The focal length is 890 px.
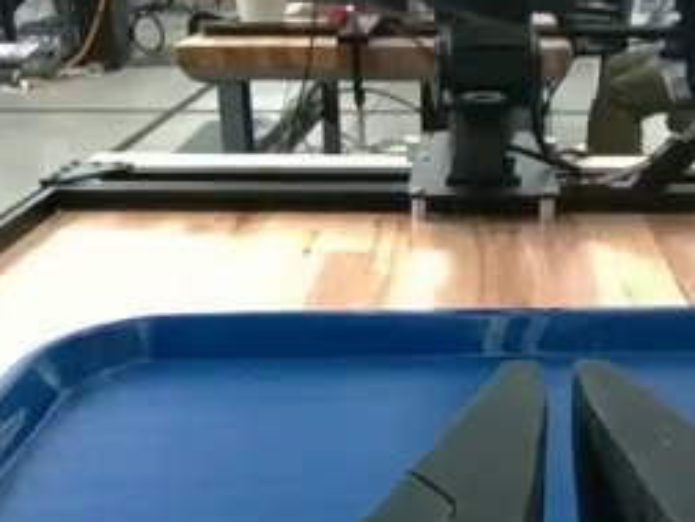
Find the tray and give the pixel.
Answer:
(559,394)

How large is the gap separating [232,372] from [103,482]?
0.344ft

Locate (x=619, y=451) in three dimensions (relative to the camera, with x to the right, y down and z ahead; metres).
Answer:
(0.025, 0.017, 0.079)

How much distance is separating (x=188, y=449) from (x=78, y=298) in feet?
0.729

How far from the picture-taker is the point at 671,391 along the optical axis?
17.55 inches

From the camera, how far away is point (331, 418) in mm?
456

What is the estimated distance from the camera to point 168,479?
1.379 ft

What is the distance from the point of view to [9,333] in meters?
0.584

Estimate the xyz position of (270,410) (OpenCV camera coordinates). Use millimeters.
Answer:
(-37, 77, 469)

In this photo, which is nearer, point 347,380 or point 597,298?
point 347,380

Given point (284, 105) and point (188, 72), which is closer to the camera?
point (188, 72)

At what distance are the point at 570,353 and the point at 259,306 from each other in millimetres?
214

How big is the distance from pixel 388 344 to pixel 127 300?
202 millimetres

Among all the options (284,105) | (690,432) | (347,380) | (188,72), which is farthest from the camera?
(284,105)

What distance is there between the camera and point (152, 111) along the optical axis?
4.679 metres

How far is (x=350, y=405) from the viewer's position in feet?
1.538

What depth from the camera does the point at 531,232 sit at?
70.5cm

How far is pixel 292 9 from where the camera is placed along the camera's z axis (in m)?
1.964
